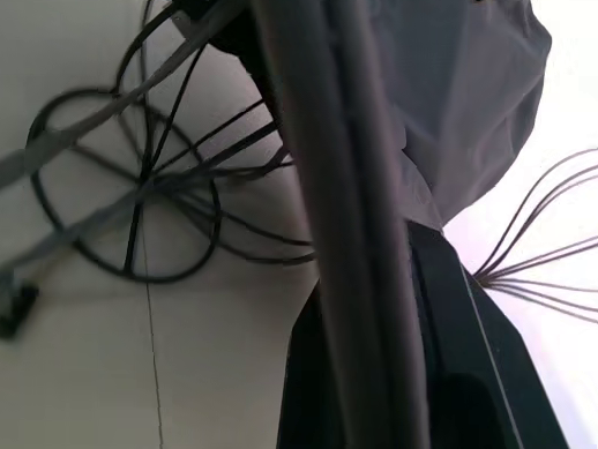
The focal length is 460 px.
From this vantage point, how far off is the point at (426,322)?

7 cm

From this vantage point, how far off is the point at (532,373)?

6 cm

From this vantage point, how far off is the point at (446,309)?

7 cm

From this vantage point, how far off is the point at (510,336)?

7 cm

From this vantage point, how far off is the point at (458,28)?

15 cm

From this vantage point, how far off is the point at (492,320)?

7 cm

